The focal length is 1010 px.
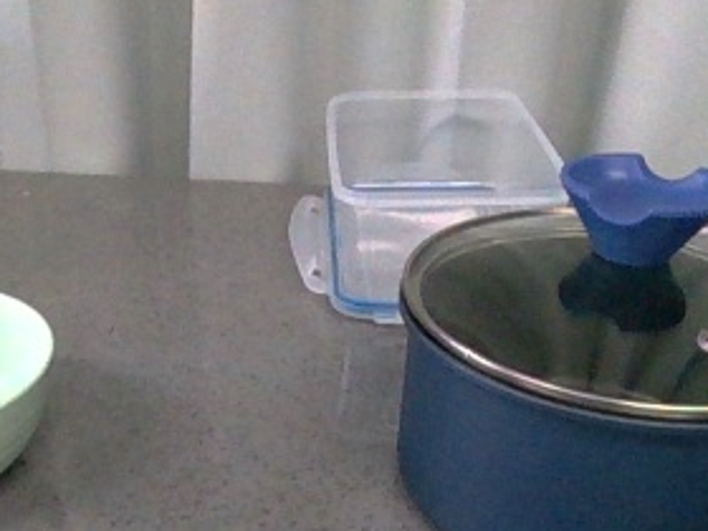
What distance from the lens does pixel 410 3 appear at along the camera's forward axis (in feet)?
2.408

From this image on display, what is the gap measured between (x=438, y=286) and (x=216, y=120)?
396 millimetres

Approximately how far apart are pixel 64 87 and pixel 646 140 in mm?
424

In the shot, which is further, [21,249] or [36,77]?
[36,77]

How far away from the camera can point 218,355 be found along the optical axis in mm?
525

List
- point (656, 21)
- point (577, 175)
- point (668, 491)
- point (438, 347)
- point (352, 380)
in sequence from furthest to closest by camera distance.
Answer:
point (656, 21) > point (352, 380) > point (577, 175) > point (438, 347) > point (668, 491)

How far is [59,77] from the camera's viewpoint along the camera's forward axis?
0.745 m

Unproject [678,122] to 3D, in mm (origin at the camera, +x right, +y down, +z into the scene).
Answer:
(225, -97, 744)

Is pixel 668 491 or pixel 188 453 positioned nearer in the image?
pixel 668 491

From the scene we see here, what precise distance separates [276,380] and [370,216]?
105mm

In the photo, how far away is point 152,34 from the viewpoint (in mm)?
759

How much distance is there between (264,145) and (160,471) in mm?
381

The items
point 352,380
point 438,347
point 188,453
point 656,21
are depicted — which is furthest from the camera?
point 656,21

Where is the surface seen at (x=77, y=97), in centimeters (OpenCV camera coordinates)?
(-20.7, -12.4, 75.4)

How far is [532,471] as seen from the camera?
1.159 ft

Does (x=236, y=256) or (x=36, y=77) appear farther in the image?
(x=36, y=77)

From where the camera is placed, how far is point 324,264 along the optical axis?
2.025 ft

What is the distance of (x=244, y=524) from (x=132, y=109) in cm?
45.0

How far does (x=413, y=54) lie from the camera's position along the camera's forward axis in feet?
2.453

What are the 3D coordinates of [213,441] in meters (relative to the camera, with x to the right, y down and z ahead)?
(-0.064, 0.080, 0.452)

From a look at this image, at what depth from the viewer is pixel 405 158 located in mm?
771

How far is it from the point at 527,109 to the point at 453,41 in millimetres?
72

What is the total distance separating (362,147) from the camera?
76.3 cm
